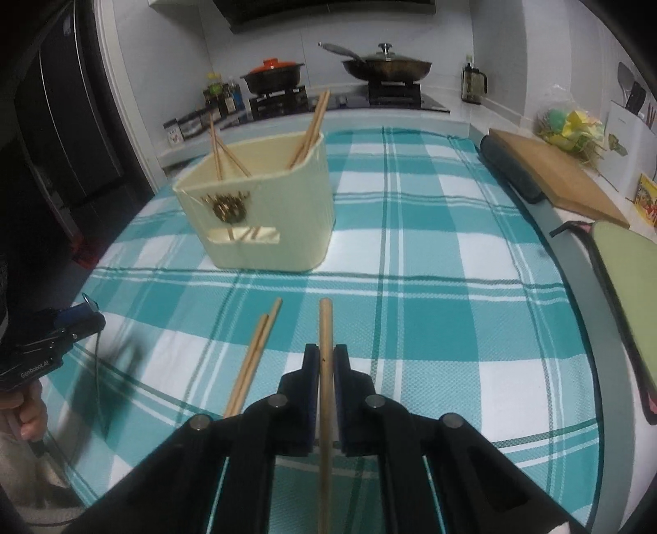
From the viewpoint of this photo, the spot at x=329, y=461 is ten centimetres away.
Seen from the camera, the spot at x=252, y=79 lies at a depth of sixty-seven centimetres.
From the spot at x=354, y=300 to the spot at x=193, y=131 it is ninety-four centimetres.
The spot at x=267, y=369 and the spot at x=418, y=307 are sixteen centimetres apart.
